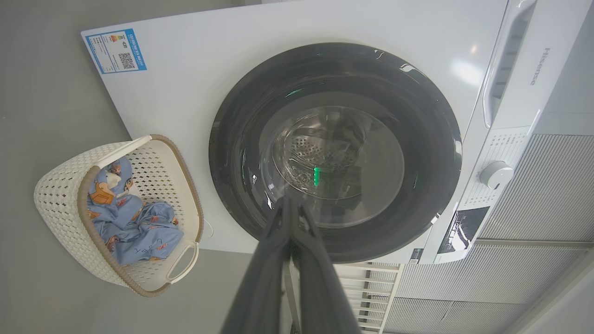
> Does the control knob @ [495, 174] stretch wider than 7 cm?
no
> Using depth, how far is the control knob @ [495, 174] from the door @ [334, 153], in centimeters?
29.1 cm
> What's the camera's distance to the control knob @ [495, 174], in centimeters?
39.5 cm
